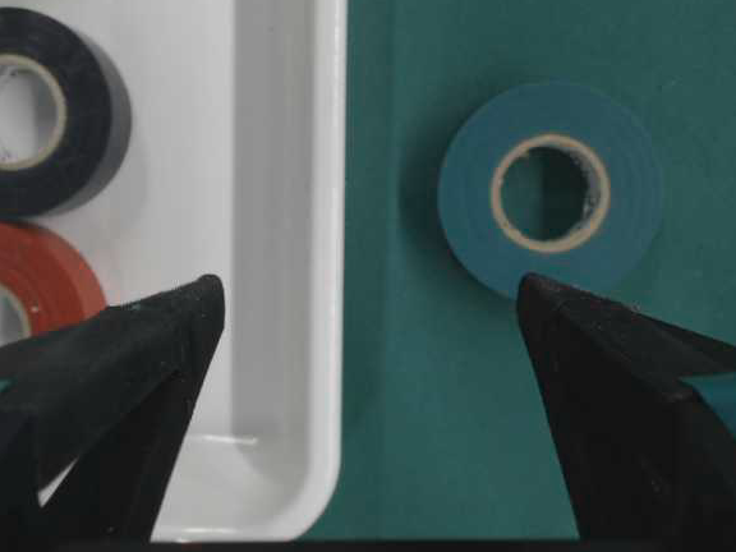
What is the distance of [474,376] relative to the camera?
0.284 m

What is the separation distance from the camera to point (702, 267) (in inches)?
10.96

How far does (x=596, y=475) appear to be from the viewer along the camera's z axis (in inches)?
5.13

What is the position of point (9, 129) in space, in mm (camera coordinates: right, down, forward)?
(-124, -51, 277)

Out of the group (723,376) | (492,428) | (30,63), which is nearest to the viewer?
(723,376)

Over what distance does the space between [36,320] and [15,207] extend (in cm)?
3.7

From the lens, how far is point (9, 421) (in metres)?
0.091

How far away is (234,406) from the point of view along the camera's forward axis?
0.287m

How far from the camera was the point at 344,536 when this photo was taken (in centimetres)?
29.0

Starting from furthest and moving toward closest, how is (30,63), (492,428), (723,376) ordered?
(492,428) → (30,63) → (723,376)

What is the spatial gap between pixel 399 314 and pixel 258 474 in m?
0.071

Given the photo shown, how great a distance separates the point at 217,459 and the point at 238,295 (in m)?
0.057

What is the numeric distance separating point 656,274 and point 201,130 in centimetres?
16.4

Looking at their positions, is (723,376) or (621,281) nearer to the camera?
(723,376)

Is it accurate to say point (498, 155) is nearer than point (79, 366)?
No

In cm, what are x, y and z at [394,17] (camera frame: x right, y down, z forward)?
(0.9, -8.8, 27.5)

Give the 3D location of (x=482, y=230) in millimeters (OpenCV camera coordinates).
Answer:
(37, -15, 264)

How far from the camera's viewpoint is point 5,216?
26.5 centimetres

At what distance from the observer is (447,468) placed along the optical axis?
0.939ft

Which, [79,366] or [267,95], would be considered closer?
[79,366]

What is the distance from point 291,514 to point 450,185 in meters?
0.114

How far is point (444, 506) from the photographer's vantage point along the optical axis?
11.31 inches

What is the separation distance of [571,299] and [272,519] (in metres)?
0.141
